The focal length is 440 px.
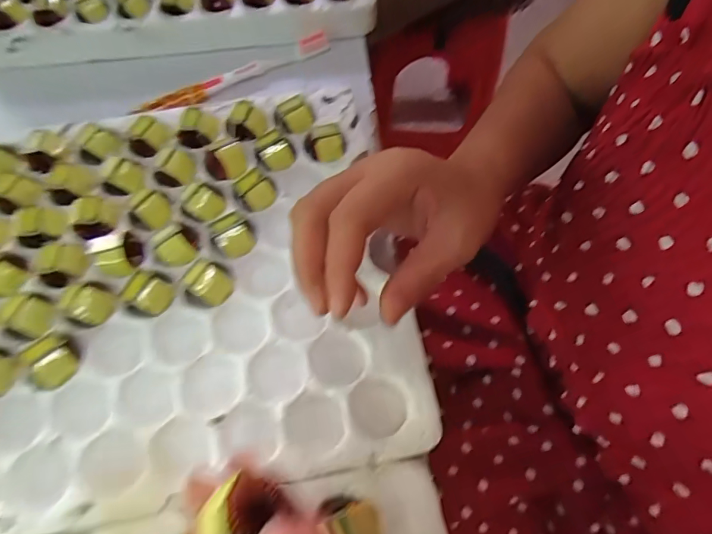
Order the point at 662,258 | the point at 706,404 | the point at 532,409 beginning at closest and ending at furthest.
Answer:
the point at 706,404 → the point at 662,258 → the point at 532,409

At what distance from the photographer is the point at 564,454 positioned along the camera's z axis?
1.134 ft

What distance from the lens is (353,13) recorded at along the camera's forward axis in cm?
40.8

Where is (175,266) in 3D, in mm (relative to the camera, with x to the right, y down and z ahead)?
(-121, -1, 294)

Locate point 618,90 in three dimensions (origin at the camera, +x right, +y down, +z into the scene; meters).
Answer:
(0.160, -0.107, 0.265)

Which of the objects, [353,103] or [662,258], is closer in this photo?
[662,258]

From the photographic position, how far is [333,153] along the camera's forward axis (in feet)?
1.081

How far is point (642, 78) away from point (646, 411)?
6.99 inches

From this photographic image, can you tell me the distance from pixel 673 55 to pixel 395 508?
26.8cm

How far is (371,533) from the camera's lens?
0.224 metres

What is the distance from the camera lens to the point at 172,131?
336mm

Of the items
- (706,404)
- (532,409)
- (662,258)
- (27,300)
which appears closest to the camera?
(706,404)

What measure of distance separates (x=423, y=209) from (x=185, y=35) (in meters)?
0.328

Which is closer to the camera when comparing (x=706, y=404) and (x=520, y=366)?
(x=706, y=404)

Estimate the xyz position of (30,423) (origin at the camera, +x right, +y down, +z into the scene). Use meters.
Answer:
(-0.189, 0.090, 0.253)

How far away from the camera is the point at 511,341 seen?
14.44 inches

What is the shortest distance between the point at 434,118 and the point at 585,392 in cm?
113.5

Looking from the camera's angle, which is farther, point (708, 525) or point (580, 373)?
point (580, 373)

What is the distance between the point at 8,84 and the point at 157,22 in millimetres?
157

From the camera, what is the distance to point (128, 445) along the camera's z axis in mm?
247

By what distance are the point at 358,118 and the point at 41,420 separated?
0.956 feet

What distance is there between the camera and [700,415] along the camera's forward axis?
202 mm

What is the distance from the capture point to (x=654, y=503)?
22.9 cm
